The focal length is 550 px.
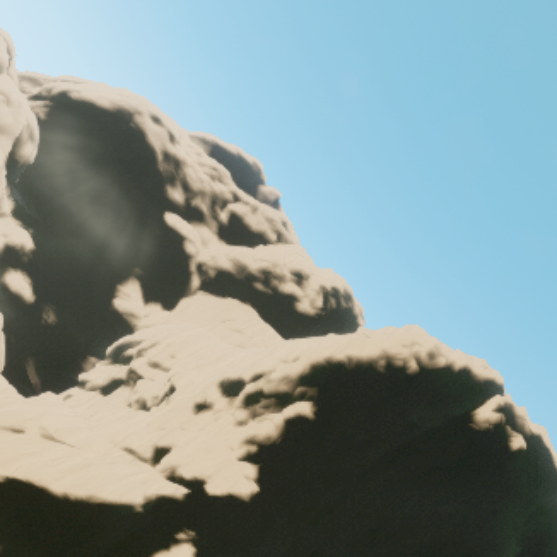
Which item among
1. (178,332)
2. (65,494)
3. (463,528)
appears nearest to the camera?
(65,494)

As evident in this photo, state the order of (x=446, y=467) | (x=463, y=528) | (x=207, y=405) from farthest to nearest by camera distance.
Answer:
(x=207, y=405), (x=463, y=528), (x=446, y=467)

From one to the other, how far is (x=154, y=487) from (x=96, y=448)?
5.46 metres

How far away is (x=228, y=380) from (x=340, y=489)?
1185 cm

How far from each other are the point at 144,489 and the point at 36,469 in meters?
5.62

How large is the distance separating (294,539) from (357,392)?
33.8 feet

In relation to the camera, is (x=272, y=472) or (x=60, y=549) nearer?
(x=60, y=549)

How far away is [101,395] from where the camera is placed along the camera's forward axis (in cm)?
5827

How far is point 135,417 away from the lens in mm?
47021

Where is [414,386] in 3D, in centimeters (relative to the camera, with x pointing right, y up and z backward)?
(1014, -755, -4011)

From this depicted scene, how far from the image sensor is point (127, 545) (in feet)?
107

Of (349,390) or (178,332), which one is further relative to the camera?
(178,332)

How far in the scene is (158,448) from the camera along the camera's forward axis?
39.5m

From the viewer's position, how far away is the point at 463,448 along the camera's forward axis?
124 ft

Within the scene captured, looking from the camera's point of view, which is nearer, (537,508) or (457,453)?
(457,453)

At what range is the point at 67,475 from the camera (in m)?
31.0

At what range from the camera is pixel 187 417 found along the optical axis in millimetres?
43106

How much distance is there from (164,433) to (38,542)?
35.8 feet

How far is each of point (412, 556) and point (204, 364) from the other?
1004 inches

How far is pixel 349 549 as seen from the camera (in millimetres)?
41253

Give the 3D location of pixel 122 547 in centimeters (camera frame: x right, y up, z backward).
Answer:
(-762, -1352, -3250)

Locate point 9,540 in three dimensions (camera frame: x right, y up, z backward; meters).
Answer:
(-11.77, -11.48, -29.19)

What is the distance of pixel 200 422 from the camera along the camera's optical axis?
43122mm
